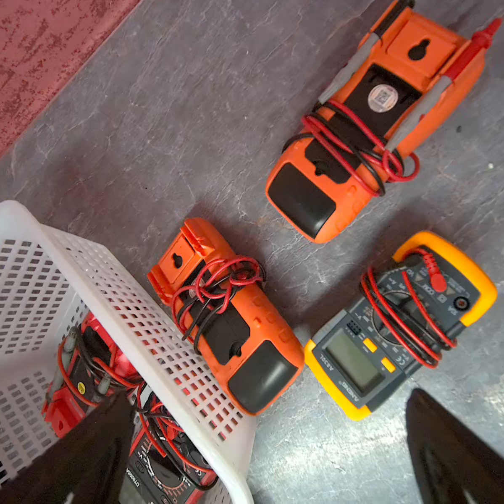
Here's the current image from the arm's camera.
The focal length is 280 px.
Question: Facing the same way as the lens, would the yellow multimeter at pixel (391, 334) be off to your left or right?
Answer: right

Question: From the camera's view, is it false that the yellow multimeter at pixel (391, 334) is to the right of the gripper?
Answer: no

